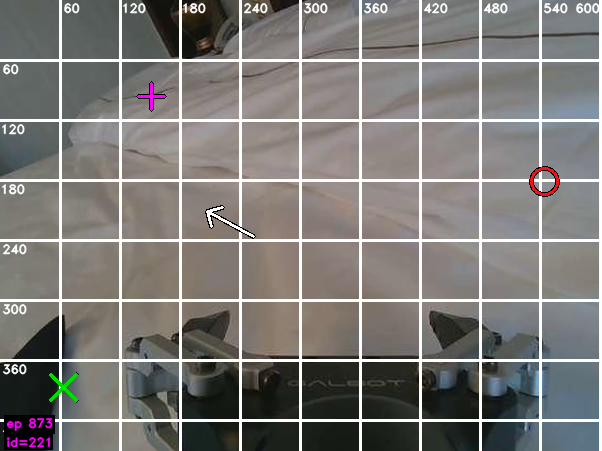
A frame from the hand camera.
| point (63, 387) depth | 0.307m. |
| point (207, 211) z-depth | 0.492m. |
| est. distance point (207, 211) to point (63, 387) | 0.237m. |
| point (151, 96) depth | 0.973m. |
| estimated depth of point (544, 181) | 0.231m. |
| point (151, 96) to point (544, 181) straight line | 0.925m. |
